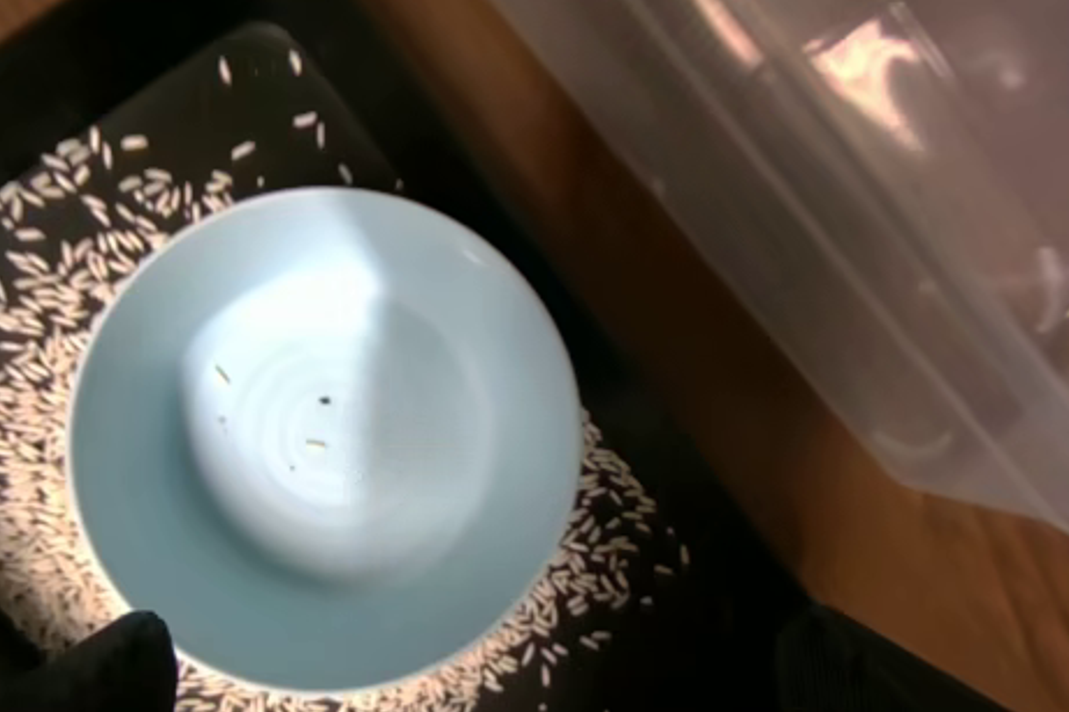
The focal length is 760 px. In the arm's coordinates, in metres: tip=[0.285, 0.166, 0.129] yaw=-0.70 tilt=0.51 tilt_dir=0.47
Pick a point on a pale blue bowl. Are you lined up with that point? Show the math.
Pale blue bowl: at (325, 427)
Spot straight below the gripper: (380, 499)
Error right in the image: about -0.016 m
Error up in the image: about 0.022 m
Image right, in the arm's axes = (cos(yaw), sin(yaw)) = (cos(-0.70), sin(-0.70)) = (0.765, -0.644)
Image up, in the arm's axes = (-sin(yaw), cos(yaw)) = (0.644, 0.765)
Move = error right * image right + error up * image up = -0.016 * (0.765, -0.644) + 0.022 * (0.644, 0.765) = (0.002, 0.027) m
Goal = tip + move = (0.285, 0.166) + (0.002, 0.027) = (0.287, 0.193) m
Distance to move = sqrt(0.002^2 + 0.027^2) = 0.027 m
Lined up (within 0.02 m)? 0.027 >= 0.02, so no
